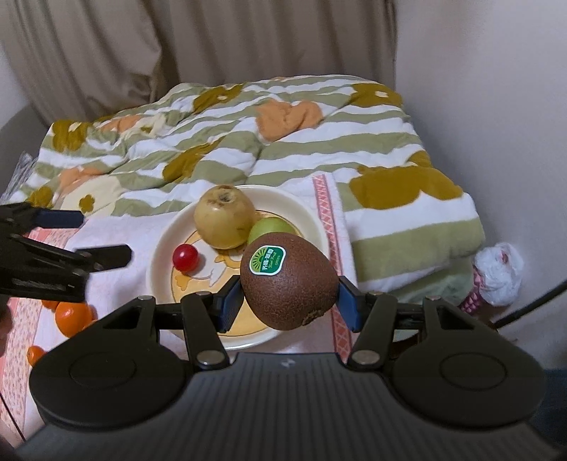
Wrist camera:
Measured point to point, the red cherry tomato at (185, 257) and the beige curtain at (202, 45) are 123.9 cm apart.
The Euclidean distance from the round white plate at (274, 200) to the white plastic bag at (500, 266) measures 57.9 cm.
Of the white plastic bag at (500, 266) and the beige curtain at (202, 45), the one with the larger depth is the beige curtain.
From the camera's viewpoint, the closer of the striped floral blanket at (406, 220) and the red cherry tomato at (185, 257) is the red cherry tomato.
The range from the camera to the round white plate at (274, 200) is 32.0 cm.
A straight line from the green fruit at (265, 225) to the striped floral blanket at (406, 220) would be 28.2 cm long.
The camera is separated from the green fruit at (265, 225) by 25.9 cm.
